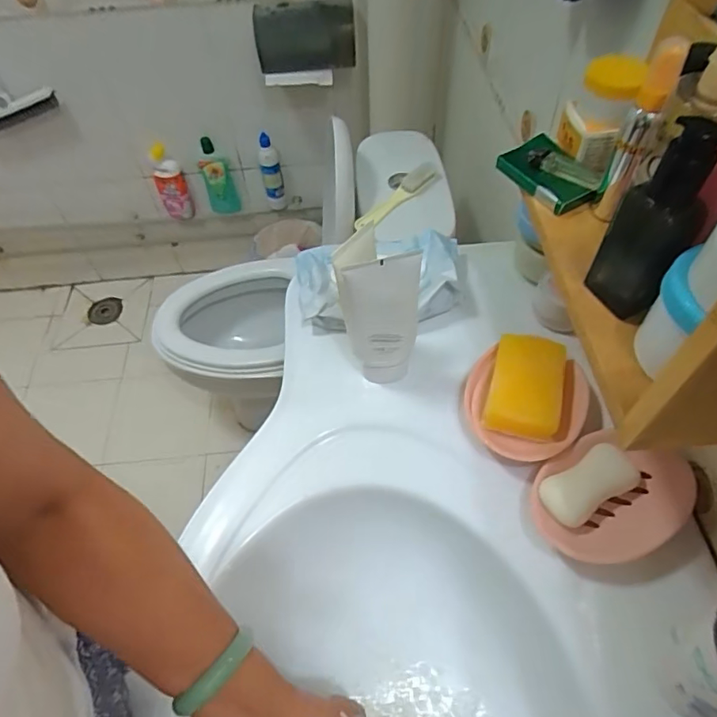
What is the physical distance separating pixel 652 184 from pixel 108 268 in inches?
70.94

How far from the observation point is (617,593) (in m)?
0.468

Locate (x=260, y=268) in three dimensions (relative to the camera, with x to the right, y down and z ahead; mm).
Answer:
(-243, -224, 1317)

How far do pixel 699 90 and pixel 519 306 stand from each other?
32.7cm

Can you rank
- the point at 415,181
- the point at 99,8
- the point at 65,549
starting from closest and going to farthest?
the point at 65,549 < the point at 415,181 < the point at 99,8

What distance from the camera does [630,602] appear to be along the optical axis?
46.4cm

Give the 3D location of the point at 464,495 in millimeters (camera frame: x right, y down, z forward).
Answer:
(107, 139, 535)

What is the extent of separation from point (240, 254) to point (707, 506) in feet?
4.967

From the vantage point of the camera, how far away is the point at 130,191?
5.223 ft

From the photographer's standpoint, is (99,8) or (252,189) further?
(252,189)

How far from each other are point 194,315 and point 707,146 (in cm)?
119.0

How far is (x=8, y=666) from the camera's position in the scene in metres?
0.230

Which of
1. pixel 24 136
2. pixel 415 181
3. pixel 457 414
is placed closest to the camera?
pixel 457 414

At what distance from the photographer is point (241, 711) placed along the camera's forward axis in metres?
0.355

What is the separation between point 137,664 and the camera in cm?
34.7

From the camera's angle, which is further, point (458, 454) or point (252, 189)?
point (252, 189)

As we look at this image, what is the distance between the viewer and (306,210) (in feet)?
5.292

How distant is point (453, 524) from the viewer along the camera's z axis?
0.533 m

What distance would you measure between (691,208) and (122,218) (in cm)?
167.5

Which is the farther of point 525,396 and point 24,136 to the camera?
point 24,136

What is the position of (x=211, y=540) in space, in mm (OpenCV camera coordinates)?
(-146, 182, 527)

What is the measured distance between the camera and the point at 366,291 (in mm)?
500

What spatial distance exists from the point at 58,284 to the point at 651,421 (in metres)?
1.961
